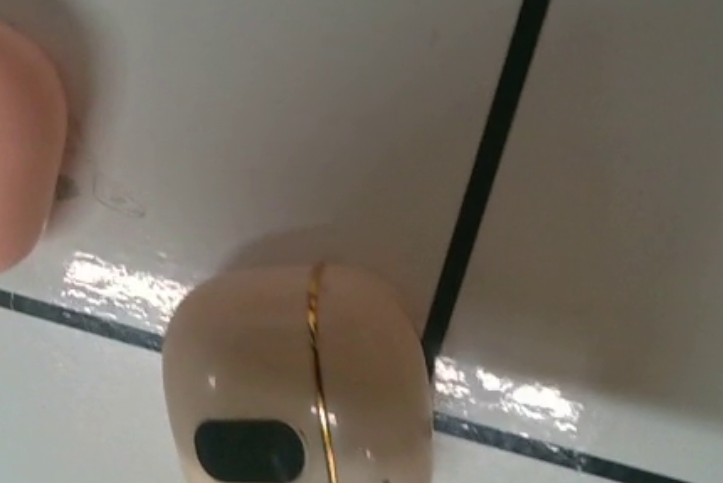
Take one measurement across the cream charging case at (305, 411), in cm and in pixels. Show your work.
Real size ≈ 4.6 cm
Endpoints: (168, 411), (431, 411)
Size in the image = 431 − 168 = 263 px
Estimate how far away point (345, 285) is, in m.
0.110
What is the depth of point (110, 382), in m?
0.137
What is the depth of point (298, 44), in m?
0.106
